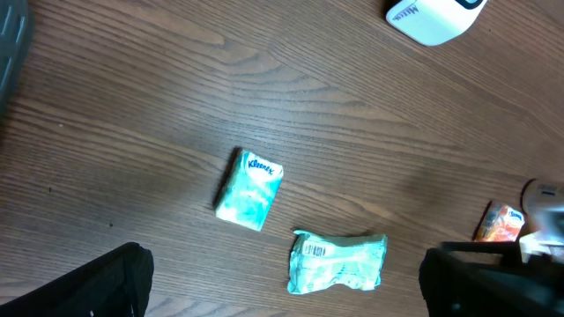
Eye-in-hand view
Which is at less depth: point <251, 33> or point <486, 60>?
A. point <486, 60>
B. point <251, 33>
B.
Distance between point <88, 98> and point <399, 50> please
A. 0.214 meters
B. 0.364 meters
B.
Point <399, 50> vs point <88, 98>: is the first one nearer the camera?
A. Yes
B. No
B.
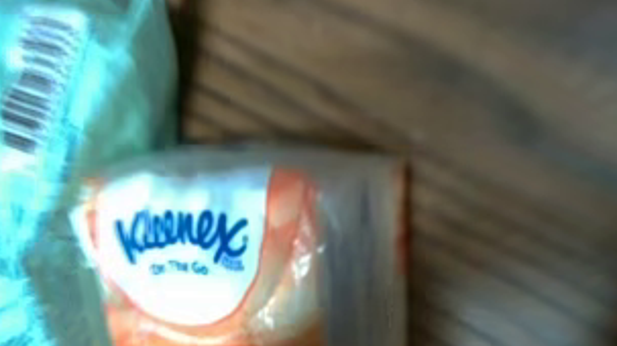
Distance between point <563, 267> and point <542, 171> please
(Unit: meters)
0.016 meters
